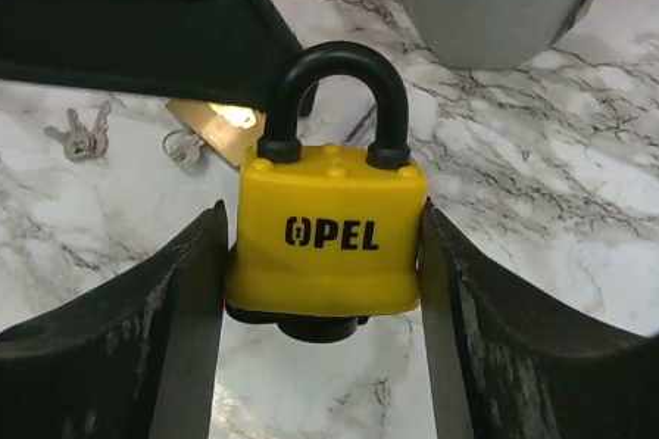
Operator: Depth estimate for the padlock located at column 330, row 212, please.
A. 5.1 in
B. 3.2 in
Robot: A
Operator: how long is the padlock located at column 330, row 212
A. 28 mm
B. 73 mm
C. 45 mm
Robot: B
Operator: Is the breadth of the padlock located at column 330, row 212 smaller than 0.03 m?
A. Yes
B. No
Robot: B
